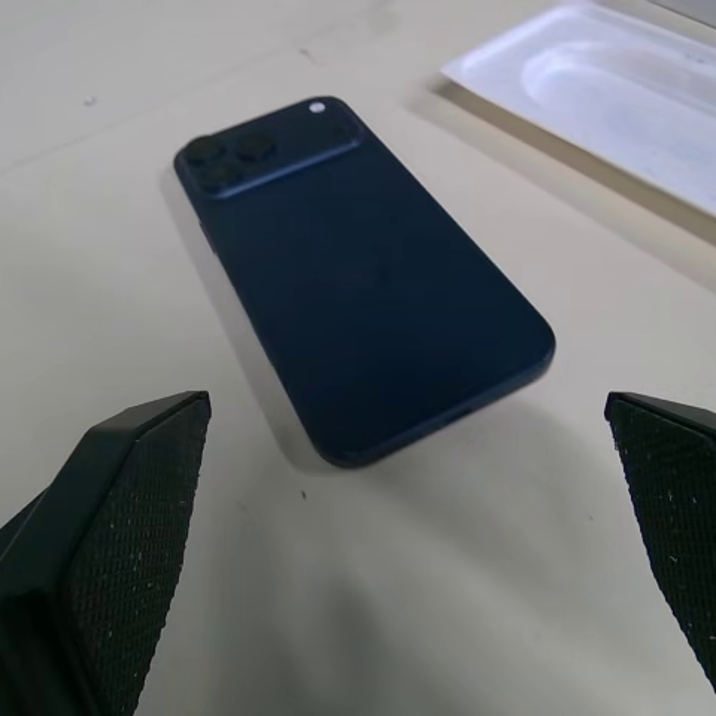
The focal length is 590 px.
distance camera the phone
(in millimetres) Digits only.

177

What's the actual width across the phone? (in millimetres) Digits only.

72

